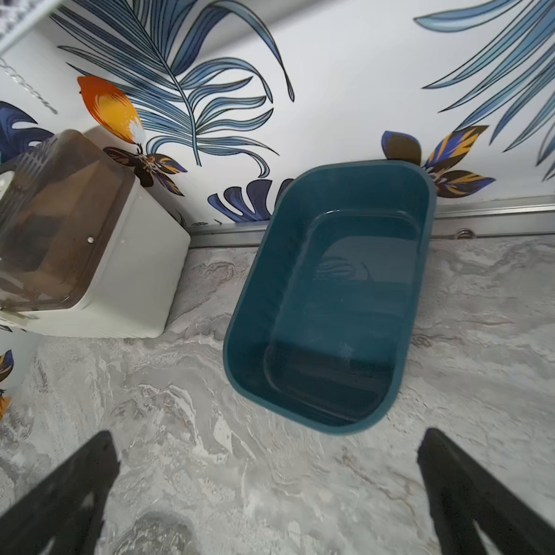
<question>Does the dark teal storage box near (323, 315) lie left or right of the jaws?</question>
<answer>Right</answer>
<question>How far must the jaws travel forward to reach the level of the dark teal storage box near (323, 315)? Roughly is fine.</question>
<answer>22 cm</answer>
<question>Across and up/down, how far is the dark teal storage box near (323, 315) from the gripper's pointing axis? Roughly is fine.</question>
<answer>Right: 6 cm; down: 10 cm</answer>
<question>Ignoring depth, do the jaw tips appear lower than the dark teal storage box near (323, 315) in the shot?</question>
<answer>Yes</answer>
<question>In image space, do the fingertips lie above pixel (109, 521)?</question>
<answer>Yes</answer>
